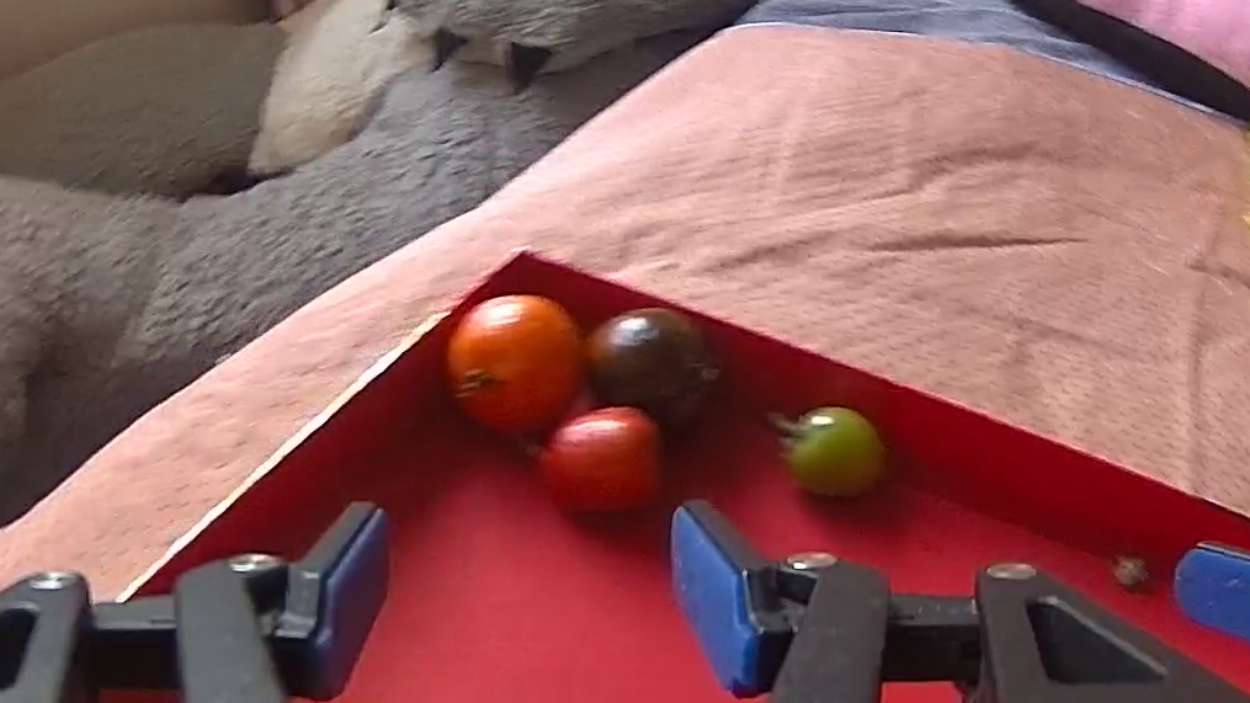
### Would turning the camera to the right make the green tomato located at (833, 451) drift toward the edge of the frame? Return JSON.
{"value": "no"}

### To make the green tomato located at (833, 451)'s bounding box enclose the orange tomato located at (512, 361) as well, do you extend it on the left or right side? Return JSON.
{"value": "left"}

